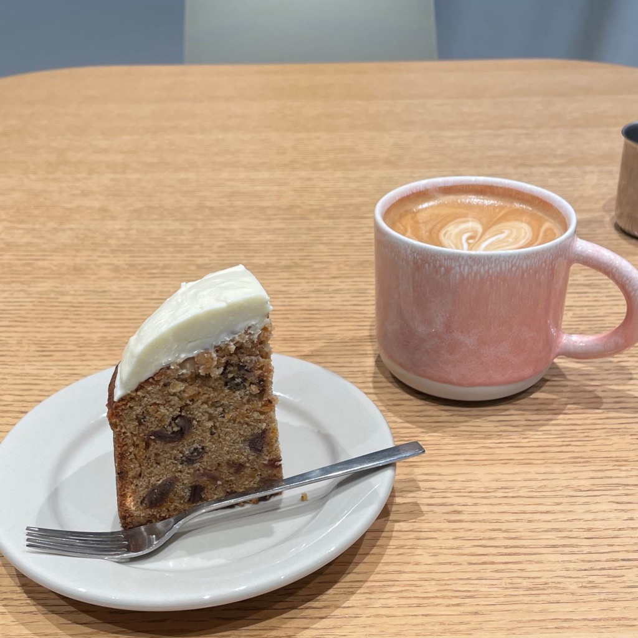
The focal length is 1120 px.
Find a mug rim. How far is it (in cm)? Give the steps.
Location: (487, 181)
Opposite edges: (374, 208), (576, 217)
Size in the image = sqrt((576 - 374)^2 + (217 - 208)^2) = 202 px
True size ≈ 9.7 cm
Depth = focal length * true size / size in the image = 1120 * 9.7 / 202 = 53.8 cm
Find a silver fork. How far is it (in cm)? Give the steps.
Location: (174, 524)
Opposite edges: (27, 546), (422, 450)
Size in the image = sqrt((422 - 27)^2 + (546 - 450)^2) = 406 px
True size ≈ 16.0 cm
Depth = focal length * true size / size in the image = 1120 * 16.0 / 406 = 44.1 cm
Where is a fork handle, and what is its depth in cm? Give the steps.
Location: (314, 477)
Opposite edges: (178, 523), (421, 447)
Size in the image = sqrt((421 - 178)^2 + (523 - 447)^2) = 255 px
True size ≈ 10.4 cm
Depth = focal length * true size / size in the image = 1120 * 10.4 / 255 = 45.7 cm
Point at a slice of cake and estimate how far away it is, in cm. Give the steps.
Location: (194, 401)
Opposite edges: (158, 520), (235, 267)
Size in the image = sqrt((235 - 158)^2 + (520 - 267)^2) = 264 px
True size ≈ 10.8 cm
Depth = focal length * true size / size in the image = 1120 * 10.8 / 264 = 45.8 cm
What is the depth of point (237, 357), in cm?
45.7
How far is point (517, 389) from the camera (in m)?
0.524
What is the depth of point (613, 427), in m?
0.510
